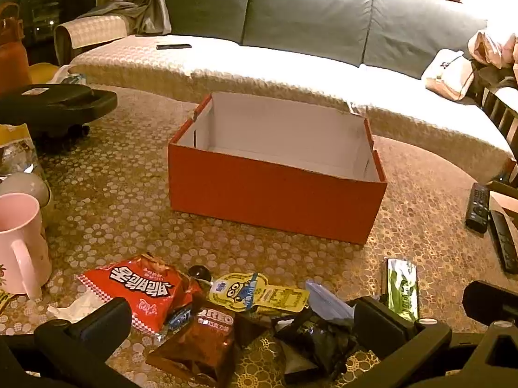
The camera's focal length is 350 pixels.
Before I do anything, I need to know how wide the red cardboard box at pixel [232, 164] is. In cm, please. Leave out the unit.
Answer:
27
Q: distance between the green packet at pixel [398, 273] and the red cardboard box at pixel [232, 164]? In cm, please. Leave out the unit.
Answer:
24
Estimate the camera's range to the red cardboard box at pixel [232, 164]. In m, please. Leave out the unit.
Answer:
0.41
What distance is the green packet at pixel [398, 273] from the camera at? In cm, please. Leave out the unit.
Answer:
39
